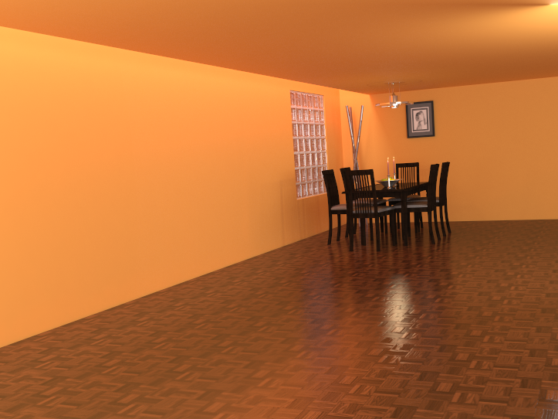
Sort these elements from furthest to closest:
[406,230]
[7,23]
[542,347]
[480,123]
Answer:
[480,123], [406,230], [7,23], [542,347]

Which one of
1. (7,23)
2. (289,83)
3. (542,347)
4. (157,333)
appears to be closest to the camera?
(542,347)

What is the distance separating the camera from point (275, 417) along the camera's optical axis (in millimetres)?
2581

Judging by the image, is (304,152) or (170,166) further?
(304,152)

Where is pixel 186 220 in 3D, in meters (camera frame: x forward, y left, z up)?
(5.74, 0.77, -0.09)

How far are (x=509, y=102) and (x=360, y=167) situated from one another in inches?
82.1

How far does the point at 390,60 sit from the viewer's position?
18.7 feet

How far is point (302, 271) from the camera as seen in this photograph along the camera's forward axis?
5.77 m

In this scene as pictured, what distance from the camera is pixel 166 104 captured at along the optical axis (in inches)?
218

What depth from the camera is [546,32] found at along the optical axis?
4714 millimetres

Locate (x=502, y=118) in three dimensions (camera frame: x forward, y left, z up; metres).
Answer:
(8.42, -2.77, 1.13)

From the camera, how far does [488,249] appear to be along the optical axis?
6280 millimetres

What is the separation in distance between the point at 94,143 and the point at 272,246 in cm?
290

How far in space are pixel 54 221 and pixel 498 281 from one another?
3.03 m

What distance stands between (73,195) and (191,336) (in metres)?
1.34

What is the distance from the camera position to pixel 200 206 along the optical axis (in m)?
5.95

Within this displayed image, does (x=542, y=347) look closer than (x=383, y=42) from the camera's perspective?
Yes

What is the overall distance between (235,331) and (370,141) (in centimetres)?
566

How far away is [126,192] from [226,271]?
4.53 feet

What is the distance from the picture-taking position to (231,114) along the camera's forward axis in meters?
6.51

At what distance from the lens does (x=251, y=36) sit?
165 inches

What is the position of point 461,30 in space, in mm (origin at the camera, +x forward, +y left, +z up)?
(4412, -1180, 1157)

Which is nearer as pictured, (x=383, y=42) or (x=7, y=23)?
(x=7, y=23)
